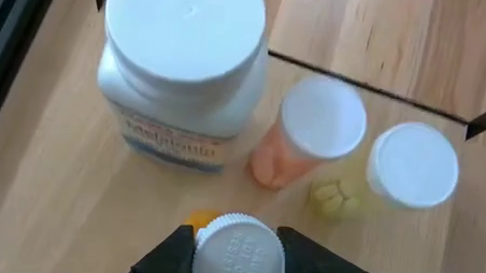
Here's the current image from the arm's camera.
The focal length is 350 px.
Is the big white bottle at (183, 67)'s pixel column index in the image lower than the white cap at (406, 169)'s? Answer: Yes.
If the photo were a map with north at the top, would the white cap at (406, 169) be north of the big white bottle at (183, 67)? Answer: No.
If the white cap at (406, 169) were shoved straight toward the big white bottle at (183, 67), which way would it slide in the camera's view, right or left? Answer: Left.
